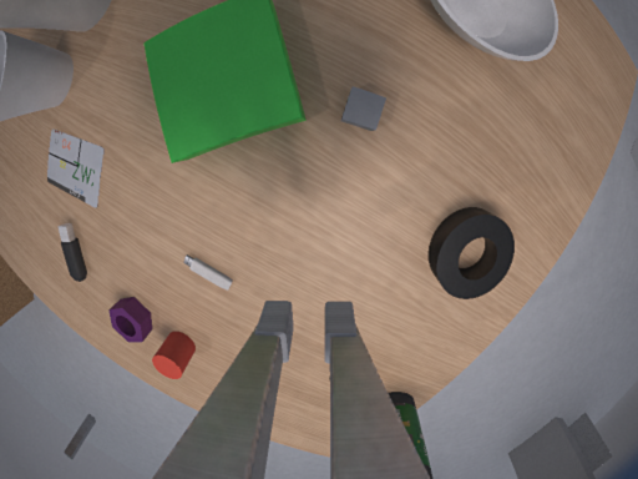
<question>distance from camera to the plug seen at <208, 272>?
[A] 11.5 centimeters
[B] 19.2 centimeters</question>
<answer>[B]</answer>
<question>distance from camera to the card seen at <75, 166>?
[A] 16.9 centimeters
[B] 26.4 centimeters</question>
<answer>[A]</answer>
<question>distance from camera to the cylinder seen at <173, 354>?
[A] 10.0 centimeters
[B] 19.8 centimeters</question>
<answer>[B]</answer>
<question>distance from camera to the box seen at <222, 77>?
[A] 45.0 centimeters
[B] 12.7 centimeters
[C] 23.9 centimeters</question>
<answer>[B]</answer>
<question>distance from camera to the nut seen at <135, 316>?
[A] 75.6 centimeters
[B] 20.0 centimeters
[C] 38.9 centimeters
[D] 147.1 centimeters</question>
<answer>[B]</answer>
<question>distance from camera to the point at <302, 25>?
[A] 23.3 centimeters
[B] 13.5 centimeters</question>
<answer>[B]</answer>
